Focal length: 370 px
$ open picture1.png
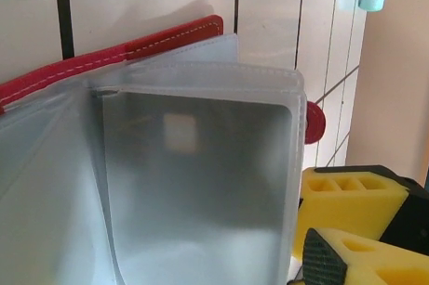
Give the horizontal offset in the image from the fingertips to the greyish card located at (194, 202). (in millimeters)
Something like 1 mm to the left.
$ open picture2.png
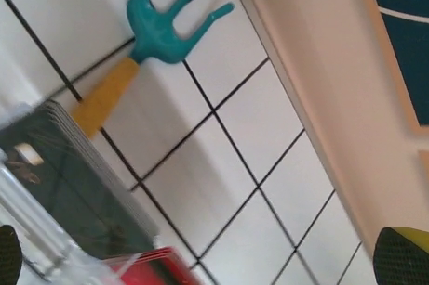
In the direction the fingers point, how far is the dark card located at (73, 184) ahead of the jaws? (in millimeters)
Close to 72 mm.
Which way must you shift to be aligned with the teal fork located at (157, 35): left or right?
Left, as far as I can tell.
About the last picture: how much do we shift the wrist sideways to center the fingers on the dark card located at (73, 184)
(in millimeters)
58 mm to the left, approximately.
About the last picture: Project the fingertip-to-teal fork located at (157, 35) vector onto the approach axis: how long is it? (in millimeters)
Approximately 240 mm.
